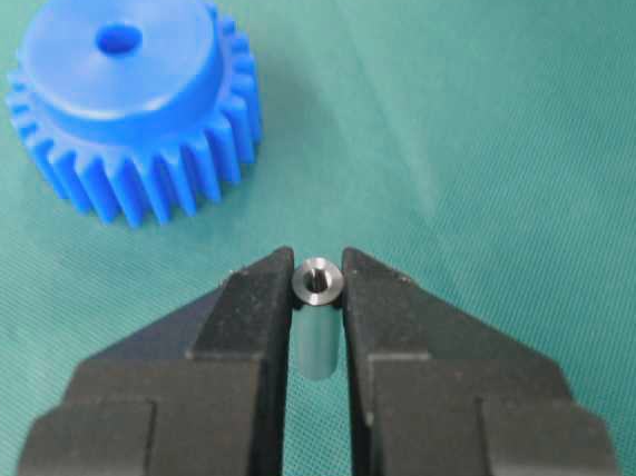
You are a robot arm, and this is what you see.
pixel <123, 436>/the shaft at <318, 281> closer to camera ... pixel <123, 436>
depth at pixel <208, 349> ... 9.4 cm
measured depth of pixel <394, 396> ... 8.8 cm
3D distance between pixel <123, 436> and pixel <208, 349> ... 1.9 cm
